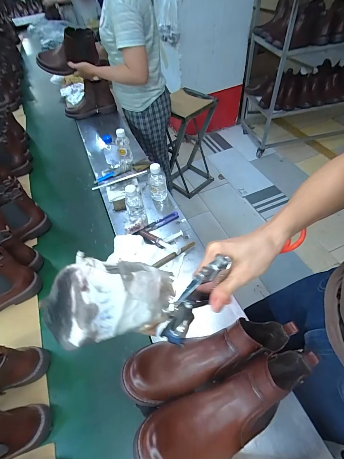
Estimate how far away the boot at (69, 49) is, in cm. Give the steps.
Opposite edges: (36, 60), (99, 60)
Real size ≈ 28.3 cm
Size in the image = 99 - 36 = 63 px
Focal length ≈ 240 px
Depth = focal length · real size / size in the image = 240 · 28.3 / 63 = 107.8 cm
